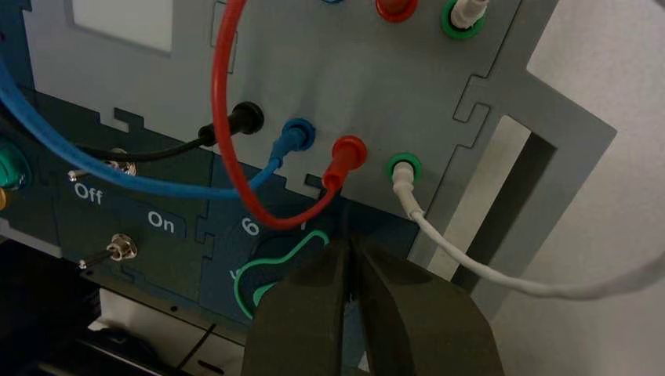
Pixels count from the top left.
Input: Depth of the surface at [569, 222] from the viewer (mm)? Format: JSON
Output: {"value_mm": 211}
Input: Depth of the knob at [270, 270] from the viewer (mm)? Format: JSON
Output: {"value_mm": 147}
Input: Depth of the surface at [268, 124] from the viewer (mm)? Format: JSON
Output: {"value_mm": 139}
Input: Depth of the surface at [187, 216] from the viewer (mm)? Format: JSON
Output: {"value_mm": 171}
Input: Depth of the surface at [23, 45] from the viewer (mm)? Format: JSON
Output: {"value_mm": 154}
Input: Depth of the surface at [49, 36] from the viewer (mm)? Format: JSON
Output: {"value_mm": 150}
